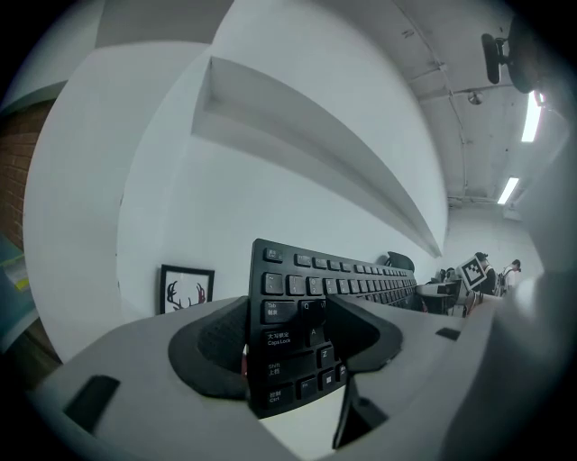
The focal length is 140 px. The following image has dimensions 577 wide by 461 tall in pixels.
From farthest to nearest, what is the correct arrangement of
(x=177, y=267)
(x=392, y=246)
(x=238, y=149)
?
(x=392, y=246)
(x=238, y=149)
(x=177, y=267)

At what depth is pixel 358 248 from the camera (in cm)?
87.2

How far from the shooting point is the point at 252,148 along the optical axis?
54.4 centimetres

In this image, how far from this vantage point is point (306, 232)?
0.665 metres

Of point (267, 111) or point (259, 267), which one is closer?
point (259, 267)

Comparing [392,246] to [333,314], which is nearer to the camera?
[333,314]

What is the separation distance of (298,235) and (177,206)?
1.651 ft

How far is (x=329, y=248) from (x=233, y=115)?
0.741 m

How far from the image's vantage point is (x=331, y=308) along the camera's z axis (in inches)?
3.30

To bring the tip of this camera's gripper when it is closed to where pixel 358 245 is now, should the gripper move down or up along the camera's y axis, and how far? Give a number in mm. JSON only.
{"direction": "down", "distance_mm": 57}

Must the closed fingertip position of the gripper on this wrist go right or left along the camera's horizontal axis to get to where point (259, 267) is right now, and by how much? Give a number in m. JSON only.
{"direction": "left", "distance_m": 0.031}

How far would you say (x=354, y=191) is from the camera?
84.5cm

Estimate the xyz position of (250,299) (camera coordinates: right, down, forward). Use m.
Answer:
(-0.027, 0.048, 0.085)

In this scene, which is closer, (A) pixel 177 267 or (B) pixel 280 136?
(A) pixel 177 267

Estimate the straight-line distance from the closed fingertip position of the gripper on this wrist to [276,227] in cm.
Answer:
47.5

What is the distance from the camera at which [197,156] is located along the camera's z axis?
0.437m

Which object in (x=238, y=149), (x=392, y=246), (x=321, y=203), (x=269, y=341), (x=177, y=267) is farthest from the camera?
(x=392, y=246)

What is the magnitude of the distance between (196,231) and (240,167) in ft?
1.044

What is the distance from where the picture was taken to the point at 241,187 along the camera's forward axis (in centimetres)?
51.9

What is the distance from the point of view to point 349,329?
65 mm

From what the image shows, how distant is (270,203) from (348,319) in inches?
21.71

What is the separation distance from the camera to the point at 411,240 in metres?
1.292

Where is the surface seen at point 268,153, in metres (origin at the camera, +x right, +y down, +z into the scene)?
(-0.103, -0.355, 0.582)

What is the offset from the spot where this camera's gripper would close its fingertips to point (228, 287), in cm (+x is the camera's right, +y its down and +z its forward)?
(-22.1, 14.9, 31.7)

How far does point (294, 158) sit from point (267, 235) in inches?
15.58

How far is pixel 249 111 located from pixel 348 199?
761 millimetres

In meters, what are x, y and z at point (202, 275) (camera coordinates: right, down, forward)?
(-0.282, 0.150, 0.382)
